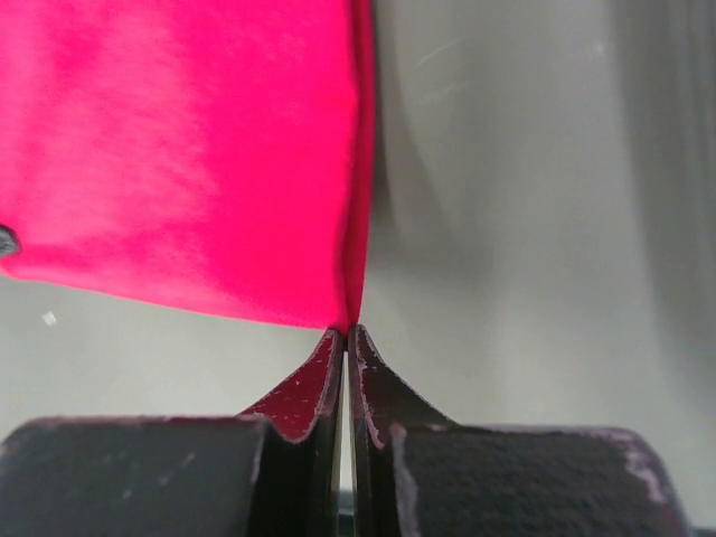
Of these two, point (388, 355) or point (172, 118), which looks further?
point (388, 355)

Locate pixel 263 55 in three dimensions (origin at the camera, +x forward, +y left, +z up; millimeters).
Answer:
(145, 31, 72)

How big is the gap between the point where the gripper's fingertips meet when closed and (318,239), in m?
0.033

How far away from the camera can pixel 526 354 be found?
0.166 metres

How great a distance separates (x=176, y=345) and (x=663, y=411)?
22.5 centimetres

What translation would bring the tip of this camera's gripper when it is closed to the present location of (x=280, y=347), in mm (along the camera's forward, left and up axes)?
(62, 34, -16)

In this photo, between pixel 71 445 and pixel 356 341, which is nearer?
pixel 71 445

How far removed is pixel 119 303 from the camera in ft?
0.789

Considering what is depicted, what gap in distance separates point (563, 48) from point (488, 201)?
0.049 meters

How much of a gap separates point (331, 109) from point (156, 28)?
7.3 cm

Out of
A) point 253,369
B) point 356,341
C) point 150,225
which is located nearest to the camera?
point 356,341

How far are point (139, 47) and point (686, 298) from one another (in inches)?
8.23

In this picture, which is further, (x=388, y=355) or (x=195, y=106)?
(x=388, y=355)

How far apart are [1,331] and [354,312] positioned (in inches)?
11.38

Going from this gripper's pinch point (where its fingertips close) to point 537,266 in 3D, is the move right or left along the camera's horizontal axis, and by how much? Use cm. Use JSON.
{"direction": "right", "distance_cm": 6.6}

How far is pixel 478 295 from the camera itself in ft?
0.537

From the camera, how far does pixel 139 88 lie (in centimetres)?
16.8

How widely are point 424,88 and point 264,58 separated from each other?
0.177ft

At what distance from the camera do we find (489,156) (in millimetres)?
142

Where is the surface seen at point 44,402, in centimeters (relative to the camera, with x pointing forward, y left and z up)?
(31.8, 23.1, -9.5)

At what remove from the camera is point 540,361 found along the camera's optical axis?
165 mm

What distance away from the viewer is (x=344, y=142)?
146 mm

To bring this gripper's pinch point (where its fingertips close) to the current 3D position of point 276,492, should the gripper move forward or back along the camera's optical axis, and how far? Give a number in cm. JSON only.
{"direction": "back", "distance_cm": 11.3}

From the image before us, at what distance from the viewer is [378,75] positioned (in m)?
0.145

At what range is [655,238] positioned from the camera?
0.442 ft

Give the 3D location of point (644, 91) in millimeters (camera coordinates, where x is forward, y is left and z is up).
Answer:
(121, -80, 51)

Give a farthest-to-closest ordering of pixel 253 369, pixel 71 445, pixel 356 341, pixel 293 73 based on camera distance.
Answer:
pixel 253 369, pixel 293 73, pixel 356 341, pixel 71 445
